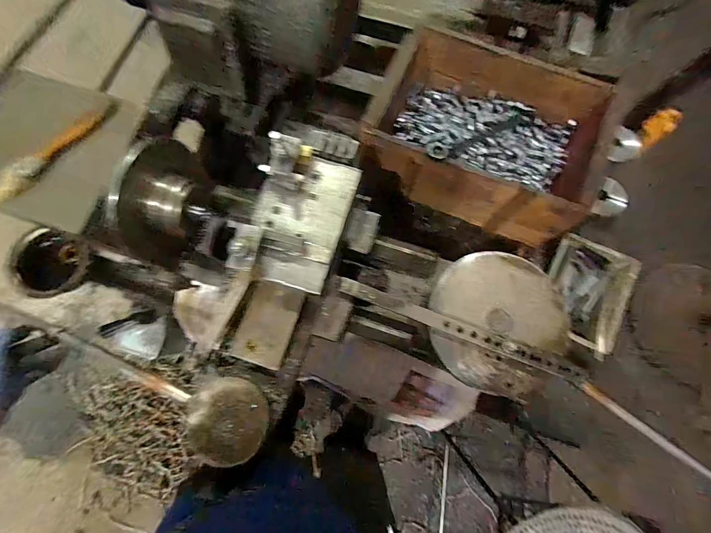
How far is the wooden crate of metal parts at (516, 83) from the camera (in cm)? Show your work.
Edges: (369, 103), (601, 180)
Actual size: about 41.7 cm
Size in pixels = sqrt((601 - 369)^2 + (180 - 103)^2) = 244 px
Focal length: about 340 px
Distance = focal length * actual size / size in pixels = 340 * 41.7 / 244 = 58.1 cm
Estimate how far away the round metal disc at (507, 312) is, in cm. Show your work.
Edges: (498, 251), (498, 396)
Actual size: about 19.6 cm
Size in pixels = 396 - 251 = 145 px
Distance = focal length * actual size / size in pixels = 340 * 19.6 / 145 = 46.0 cm
